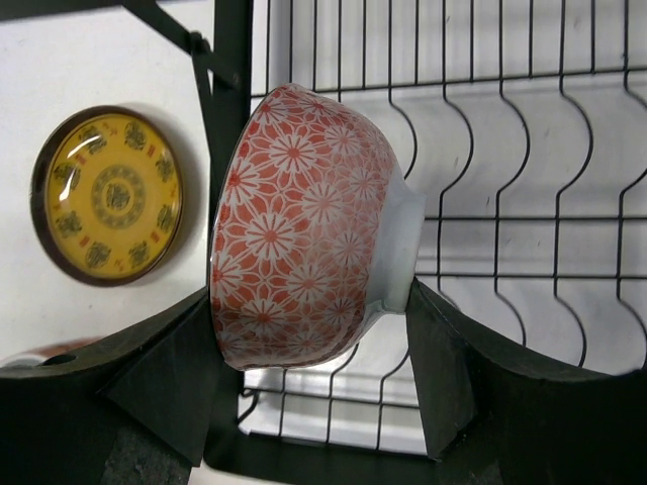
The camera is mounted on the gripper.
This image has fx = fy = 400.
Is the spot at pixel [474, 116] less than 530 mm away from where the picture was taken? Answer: yep
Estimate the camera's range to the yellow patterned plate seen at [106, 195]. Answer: 343 mm
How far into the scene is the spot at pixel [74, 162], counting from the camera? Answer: 348 mm
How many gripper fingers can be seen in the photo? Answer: Two gripper fingers can be seen.
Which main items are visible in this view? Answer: Patterned bowl, yellow dish, black wire rack, gripper fingers
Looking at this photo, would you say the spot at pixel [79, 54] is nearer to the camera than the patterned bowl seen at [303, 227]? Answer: nope
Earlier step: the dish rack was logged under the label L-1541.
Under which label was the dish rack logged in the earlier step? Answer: The dish rack was logged under the label L-1541.
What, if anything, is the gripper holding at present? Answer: The gripper is holding a red and white bowl with a floral pattern.
